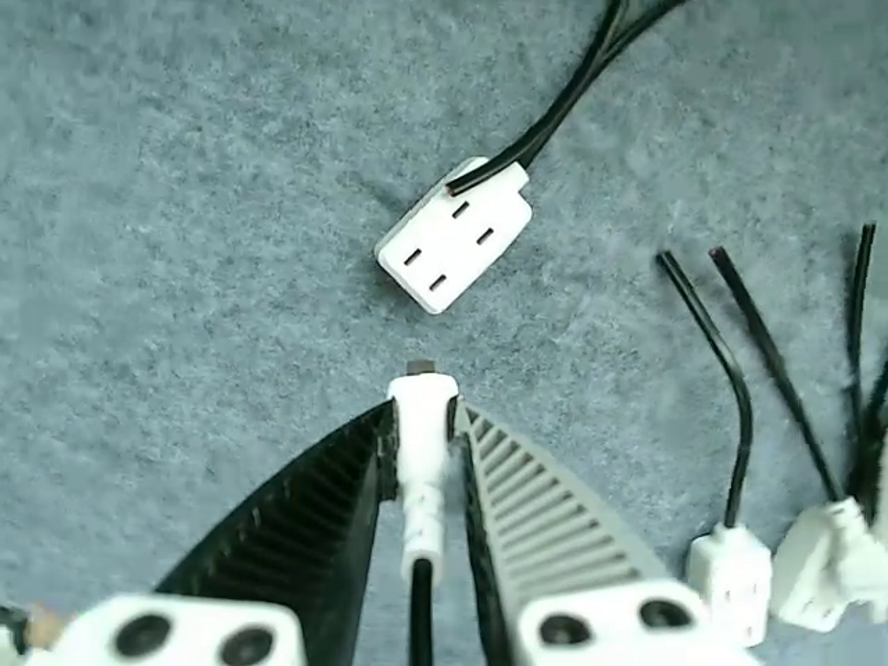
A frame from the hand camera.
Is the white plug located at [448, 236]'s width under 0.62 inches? No.
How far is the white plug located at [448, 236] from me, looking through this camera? Approximately 0.207 meters.
